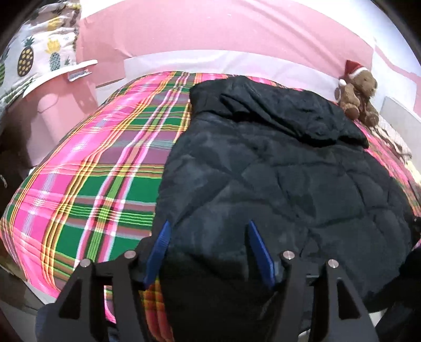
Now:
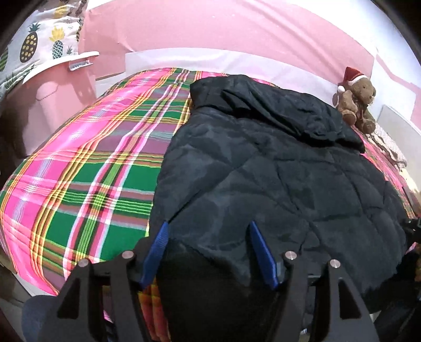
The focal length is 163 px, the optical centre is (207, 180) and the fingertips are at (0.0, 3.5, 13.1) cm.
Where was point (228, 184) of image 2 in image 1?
[228, 193]
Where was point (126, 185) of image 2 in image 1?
[129, 198]
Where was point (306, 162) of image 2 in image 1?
[306, 165]
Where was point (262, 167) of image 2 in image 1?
[261, 175]
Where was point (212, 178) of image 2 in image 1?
[211, 187]
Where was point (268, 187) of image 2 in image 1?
[268, 195]
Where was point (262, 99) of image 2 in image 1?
[261, 101]
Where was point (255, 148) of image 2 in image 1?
[254, 154]
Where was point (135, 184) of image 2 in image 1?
[138, 196]
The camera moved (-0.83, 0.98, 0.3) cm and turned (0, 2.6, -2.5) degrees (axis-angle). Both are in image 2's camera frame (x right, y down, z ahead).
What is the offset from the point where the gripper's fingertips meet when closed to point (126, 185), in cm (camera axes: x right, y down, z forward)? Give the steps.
Match in image 1: (129, 198)
Lens distortion: small
Corrected for the turn = (129, 198) rotated by (0, -2.6, 2.5) degrees = (119, 195)
Shift in y = 195 - 185 = 10 px
Pixels from centre = 195 - 180 = 15 px
Depth = (focal length * move down - pixels from centre * move ahead) / shift = (163 * 0.98 - 15 * 0.3) / 10 = (159.74 - 4.5) / 10 = 155.24 / 10 = 15.5 cm
Right of the camera: about -8.5 cm
Down from the camera: about 0.5 cm
From the fingertips = (right, down, depth) - fingertips = (-8.5, 0.5, 15.5) - (0.0, 3.5, 13.1) = (-8.5, -3.0, 2.4) cm
If I closed now, would that point be between the fingertips? no
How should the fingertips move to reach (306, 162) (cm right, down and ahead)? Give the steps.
Match in image 1: (306, 165)
Lens distortion: too large to triangulate
Depth by eye: about 17.8 cm
Right of the camera: about 12.5 cm
Down from the camera: about -2.4 cm
From the fingertips = (right, down, depth) - fingertips = (12.5, -2.4, 17.8) - (0.0, 3.5, 13.1) = (12.5, -5.9, 4.7) cm
If I closed now, would that point be between the fingertips? no
